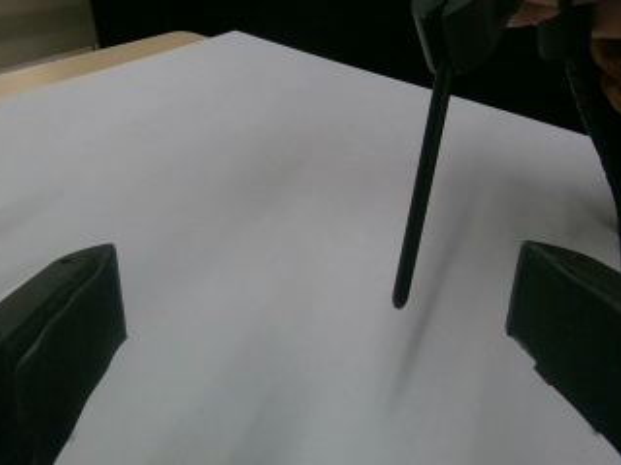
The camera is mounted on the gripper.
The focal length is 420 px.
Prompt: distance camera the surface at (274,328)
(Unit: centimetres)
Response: about 21.4 cm

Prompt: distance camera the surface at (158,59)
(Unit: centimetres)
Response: about 47.8 cm

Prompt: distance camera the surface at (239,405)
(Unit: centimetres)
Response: about 17.9 cm

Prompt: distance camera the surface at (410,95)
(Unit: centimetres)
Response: about 50.3 cm

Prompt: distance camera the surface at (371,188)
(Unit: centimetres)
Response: about 33.4 cm

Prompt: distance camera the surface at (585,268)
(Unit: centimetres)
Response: about 7.8 cm

